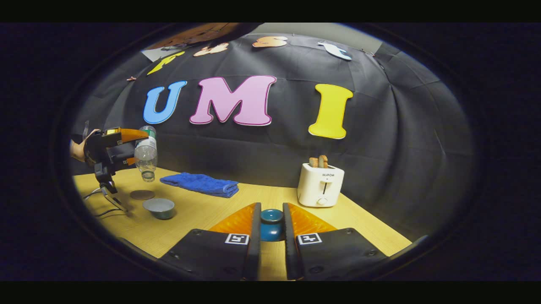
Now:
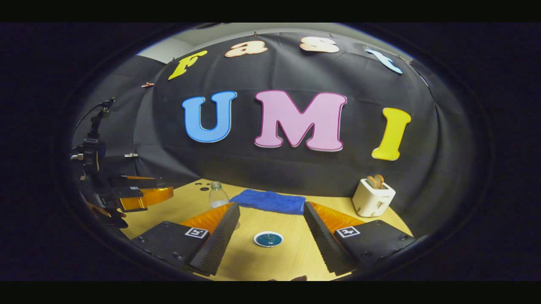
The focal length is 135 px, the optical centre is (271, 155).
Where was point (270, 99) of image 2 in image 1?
[209, 84]
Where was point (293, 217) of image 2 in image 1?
[213, 198]
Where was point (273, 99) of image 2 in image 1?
[211, 83]
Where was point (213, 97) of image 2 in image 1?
[170, 86]
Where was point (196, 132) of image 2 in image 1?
[150, 115]
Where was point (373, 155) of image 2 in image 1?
[311, 131]
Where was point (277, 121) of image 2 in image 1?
[210, 101]
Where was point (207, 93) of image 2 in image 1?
[167, 84]
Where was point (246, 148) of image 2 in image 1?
[183, 127]
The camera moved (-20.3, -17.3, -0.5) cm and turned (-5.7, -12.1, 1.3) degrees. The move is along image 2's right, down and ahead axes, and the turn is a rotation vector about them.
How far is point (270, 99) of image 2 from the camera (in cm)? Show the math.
In image 1: (209, 84)
Lens distortion: too large to triangulate
Depth ≈ 55.9 cm
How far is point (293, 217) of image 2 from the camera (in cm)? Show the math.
In image 1: (213, 198)
Lens distortion: too large to triangulate
Depth ≈ 50.6 cm
